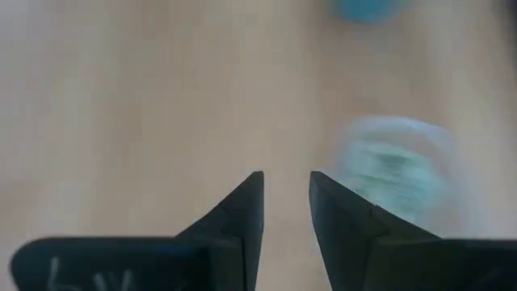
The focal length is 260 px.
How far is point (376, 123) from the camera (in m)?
0.250
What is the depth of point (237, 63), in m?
0.255
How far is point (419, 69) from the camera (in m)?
0.273
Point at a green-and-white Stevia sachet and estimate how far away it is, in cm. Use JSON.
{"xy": [393, 177], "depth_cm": 23.6}
